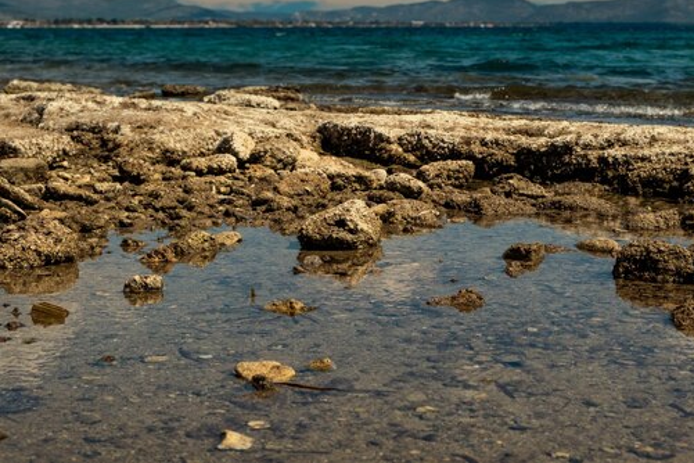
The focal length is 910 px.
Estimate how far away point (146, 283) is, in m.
8.312
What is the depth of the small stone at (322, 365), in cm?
655.9
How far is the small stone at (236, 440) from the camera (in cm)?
536.7
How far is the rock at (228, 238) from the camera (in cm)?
1025.0
